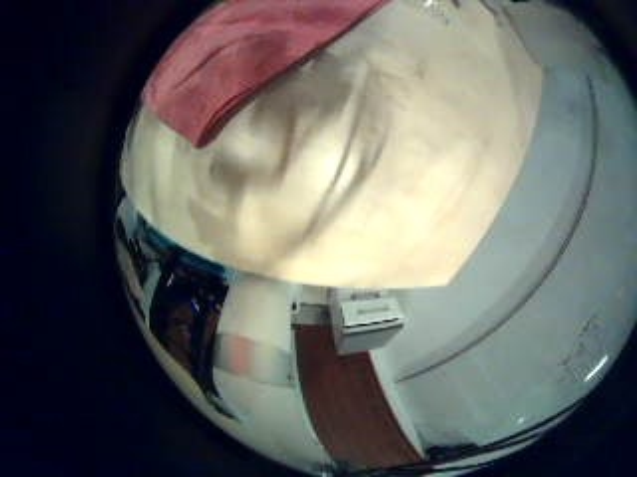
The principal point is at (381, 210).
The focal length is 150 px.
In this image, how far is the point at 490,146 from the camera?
0.17 metres

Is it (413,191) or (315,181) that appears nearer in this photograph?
(315,181)

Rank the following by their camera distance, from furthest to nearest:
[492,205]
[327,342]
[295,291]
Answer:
[327,342]
[492,205]
[295,291]

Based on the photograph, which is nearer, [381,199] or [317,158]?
[317,158]

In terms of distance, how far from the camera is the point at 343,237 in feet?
0.51

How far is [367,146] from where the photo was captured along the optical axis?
0.12 m

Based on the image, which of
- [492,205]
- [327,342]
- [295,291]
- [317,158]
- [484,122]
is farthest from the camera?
[327,342]

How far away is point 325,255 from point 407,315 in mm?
1047

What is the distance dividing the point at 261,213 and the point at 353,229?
92 mm

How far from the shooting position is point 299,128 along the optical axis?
9.8 centimetres

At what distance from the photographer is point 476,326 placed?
0.52m

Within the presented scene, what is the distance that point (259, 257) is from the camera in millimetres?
131

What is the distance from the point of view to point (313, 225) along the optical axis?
13.8 cm

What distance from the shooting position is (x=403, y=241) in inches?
7.33

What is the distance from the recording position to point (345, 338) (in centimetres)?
67.7

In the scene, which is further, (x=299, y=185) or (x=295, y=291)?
(x=295, y=291)

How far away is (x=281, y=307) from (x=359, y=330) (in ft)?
2.71

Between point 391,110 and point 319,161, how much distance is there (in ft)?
0.25

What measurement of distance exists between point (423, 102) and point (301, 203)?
0.15m

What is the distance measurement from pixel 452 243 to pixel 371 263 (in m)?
0.14

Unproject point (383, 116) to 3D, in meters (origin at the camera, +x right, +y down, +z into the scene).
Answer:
(0.001, -0.080, 0.114)

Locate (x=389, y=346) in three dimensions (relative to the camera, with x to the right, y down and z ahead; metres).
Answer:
(0.059, 1.118, 0.942)

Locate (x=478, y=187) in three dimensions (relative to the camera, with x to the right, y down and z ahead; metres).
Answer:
(0.140, -0.032, 0.191)
